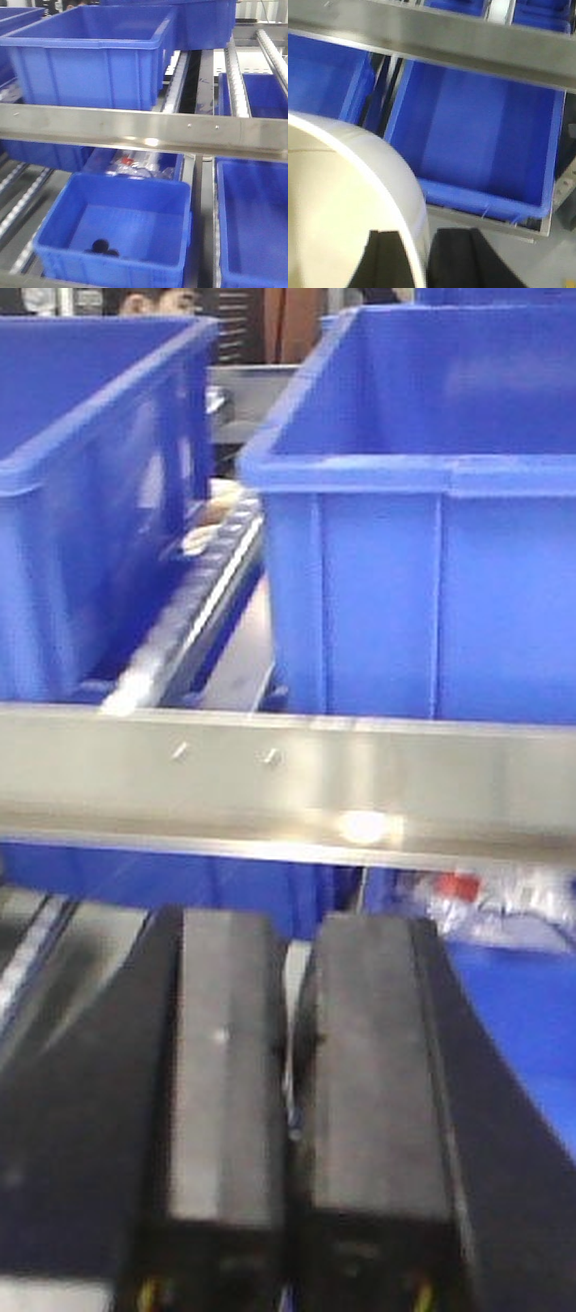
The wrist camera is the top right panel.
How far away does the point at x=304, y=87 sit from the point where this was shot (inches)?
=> 36.1 inches
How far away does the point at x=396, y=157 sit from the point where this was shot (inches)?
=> 5.3 inches
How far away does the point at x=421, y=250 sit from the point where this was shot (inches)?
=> 3.9 inches
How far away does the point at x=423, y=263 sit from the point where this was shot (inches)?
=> 3.8 inches
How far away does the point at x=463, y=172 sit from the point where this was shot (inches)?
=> 35.3 inches
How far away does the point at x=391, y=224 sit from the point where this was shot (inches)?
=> 6.1 inches
